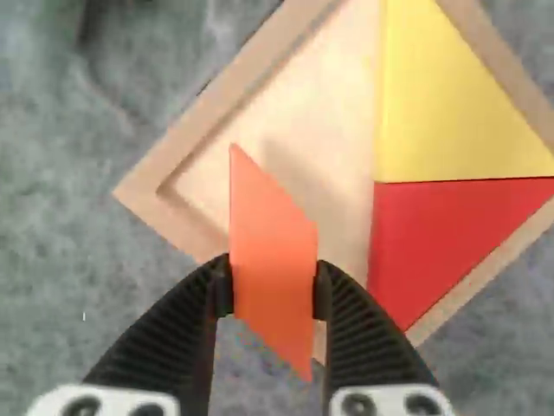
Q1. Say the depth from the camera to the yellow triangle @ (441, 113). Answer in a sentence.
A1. From the lens, the yellow triangle @ (441, 113) is about 129 millimeters away.

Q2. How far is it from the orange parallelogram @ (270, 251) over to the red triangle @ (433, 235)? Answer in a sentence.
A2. A string stretched from the orange parallelogram @ (270, 251) to the red triangle @ (433, 235) would measure 61 millimeters.

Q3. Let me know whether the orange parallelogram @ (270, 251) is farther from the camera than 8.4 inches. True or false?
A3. false

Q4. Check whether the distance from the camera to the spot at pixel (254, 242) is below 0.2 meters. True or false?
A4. true

